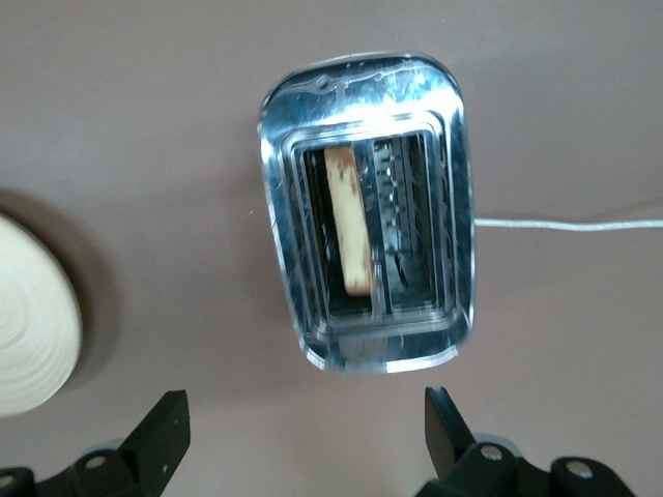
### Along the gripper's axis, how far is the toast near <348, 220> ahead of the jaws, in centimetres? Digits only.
13.9

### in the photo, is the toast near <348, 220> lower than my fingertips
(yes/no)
no

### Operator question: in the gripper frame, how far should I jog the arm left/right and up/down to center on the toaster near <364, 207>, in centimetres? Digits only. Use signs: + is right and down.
[3.4, -7.5]

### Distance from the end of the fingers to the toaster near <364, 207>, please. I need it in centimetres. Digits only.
16.5

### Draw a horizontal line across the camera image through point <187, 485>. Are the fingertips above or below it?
above

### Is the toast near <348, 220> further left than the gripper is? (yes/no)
no

